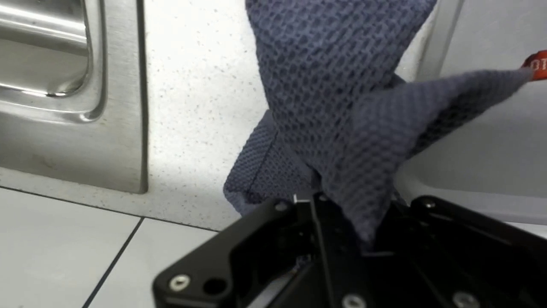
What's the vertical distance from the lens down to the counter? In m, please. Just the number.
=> 0.250
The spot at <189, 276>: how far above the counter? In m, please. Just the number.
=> 0.199
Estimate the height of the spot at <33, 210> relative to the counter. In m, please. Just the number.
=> 0.022
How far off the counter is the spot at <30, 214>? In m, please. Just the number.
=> 0.028
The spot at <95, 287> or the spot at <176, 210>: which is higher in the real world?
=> spot at <95, 287>
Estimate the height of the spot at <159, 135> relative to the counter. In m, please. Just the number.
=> 0.000
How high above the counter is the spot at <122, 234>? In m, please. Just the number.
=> 0.029
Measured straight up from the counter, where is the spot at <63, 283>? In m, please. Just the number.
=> 0.093
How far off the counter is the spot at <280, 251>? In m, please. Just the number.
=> 0.171
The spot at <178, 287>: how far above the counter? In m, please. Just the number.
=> 0.203
